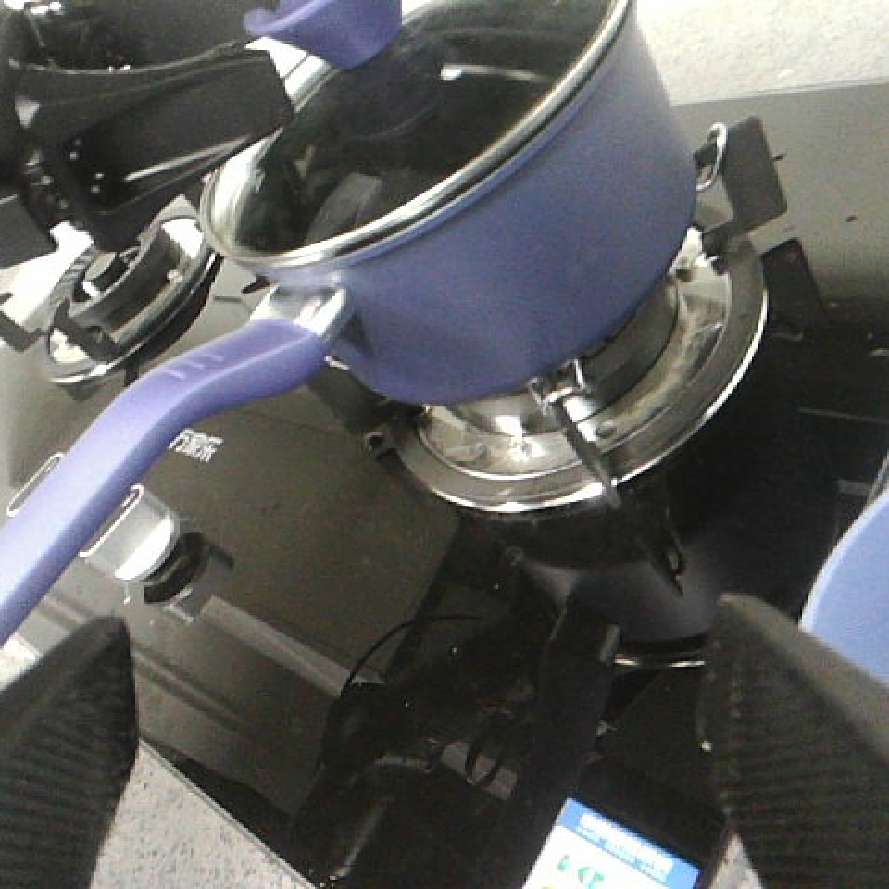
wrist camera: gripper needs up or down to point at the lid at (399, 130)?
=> up
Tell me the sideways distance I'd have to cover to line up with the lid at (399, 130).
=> 6mm left
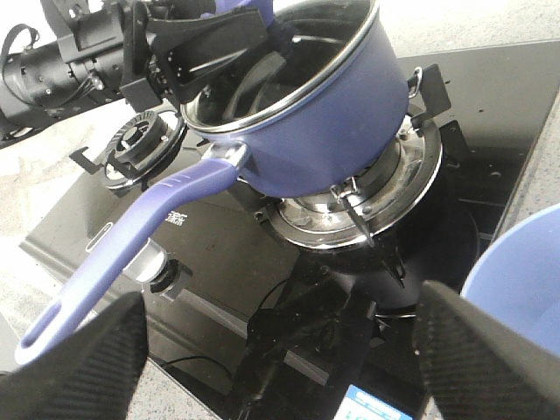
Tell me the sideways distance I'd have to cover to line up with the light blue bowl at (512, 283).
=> 117mm right
